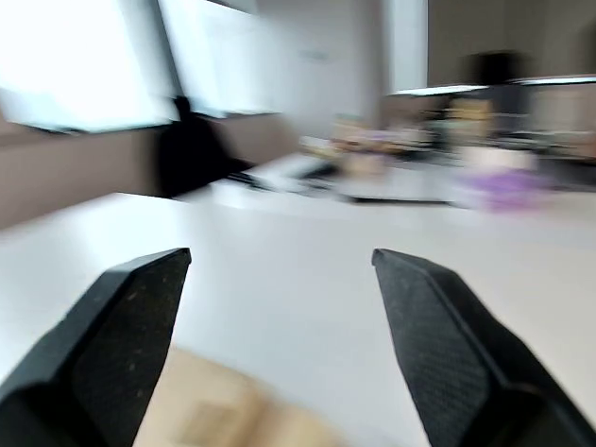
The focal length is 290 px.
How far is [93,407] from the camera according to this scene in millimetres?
53

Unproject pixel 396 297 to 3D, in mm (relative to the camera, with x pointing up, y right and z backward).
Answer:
(-22, 29, -83)

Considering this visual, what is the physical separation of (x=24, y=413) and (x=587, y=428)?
8.6 centimetres

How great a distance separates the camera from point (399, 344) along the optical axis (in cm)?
8.1

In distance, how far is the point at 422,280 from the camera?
0.227ft

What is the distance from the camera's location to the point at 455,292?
64 mm

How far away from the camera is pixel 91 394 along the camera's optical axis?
0.172 ft

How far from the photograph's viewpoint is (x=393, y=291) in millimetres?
86

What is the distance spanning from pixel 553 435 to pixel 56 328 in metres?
0.09

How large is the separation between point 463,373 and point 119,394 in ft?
0.24

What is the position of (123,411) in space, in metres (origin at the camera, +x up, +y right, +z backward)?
(-0.042, -0.039, -0.061)

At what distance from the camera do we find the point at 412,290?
0.07 meters

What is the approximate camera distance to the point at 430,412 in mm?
64

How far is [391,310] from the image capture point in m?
0.09

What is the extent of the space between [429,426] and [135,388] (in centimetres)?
6.9

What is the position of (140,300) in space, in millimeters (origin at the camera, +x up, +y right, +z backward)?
(-19, -39, -69)

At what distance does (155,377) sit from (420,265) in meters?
0.08
